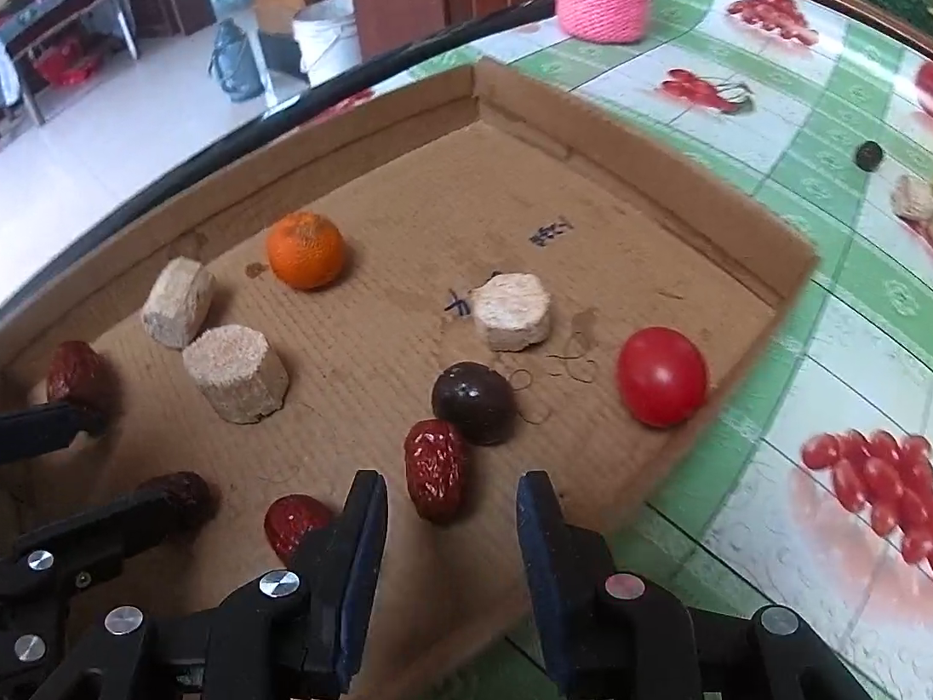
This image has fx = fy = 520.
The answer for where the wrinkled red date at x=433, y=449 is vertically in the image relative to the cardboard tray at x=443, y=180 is down.
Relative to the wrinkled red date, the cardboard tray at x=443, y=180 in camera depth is farther.
